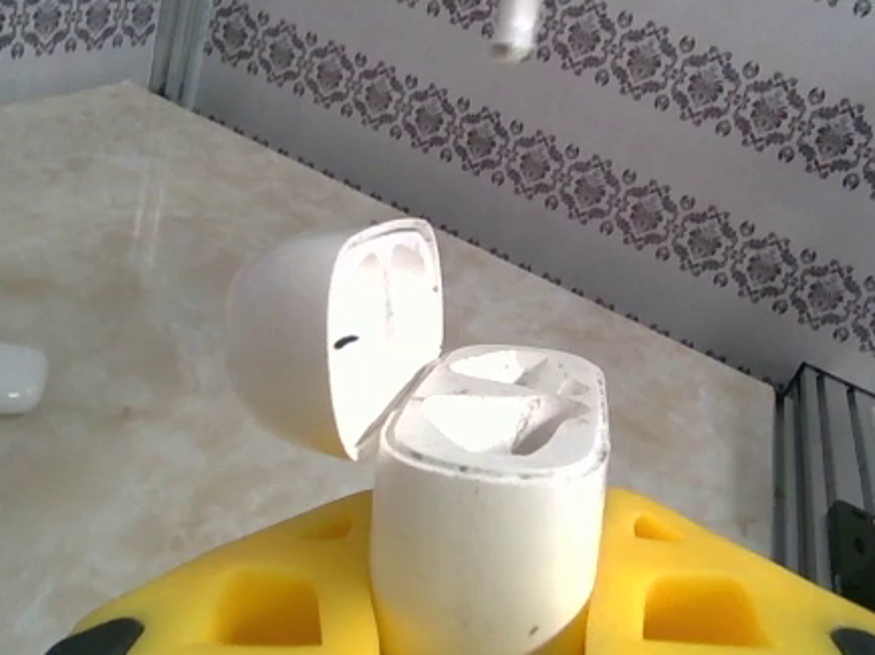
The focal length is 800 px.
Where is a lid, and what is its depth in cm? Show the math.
Position in the image: (337, 313)
Opposite edges: (327, 234), (345, 457)
Size in pixels = √((345 − 327)² + (457 − 234)²) = 224 px
Physical size ≈ 2.2 cm
Distance = focal length × physical size / size in pixels = 800 × 2.2 / 224 = 7.9 cm
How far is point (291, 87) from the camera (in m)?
0.852
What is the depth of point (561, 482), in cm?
6.3
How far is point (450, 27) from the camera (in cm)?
77.1
